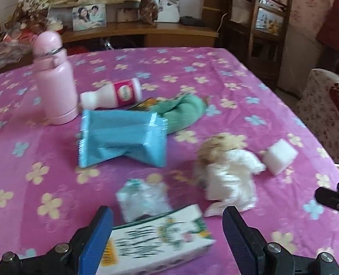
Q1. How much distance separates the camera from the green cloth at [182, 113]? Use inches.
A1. 12.3 inches.

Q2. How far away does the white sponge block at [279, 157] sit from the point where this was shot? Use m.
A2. 0.261 metres.

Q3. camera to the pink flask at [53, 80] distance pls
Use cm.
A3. 26.9 centimetres.

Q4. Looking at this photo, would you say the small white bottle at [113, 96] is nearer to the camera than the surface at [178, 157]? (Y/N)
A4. N.

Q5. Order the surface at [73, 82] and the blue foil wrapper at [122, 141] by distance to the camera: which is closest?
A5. The blue foil wrapper at [122, 141].

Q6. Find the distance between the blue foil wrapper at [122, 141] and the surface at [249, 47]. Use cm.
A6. 138.3 centimetres.

